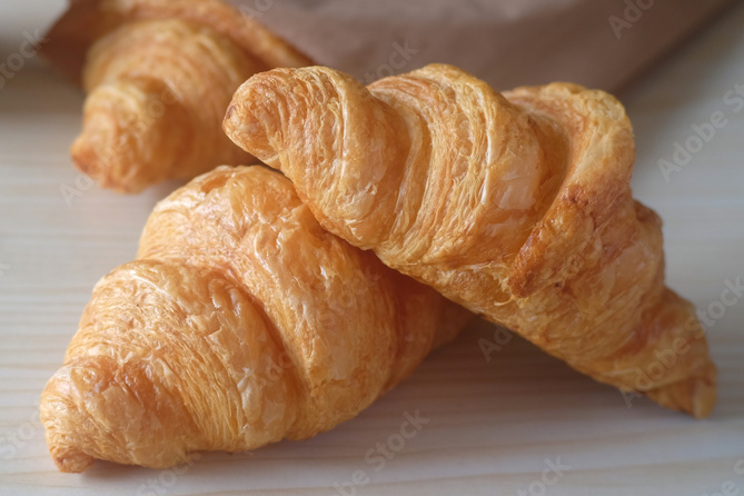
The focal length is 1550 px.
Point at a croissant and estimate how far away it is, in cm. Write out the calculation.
Pixel: (490, 208)
Edge pixels: (257, 75), (714, 368)
Size in pixels = sqrt((714 - 257)^2 + (368 - 75)^2) = 543 px
Physical size ≈ 15.1 cm
Distance from the camera = focal length * physical size / size in pixels = 1550 * 15.1 / 543 = 43.1 cm
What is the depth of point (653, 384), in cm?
46.0
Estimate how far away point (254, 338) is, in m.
0.435
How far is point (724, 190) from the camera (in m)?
0.545
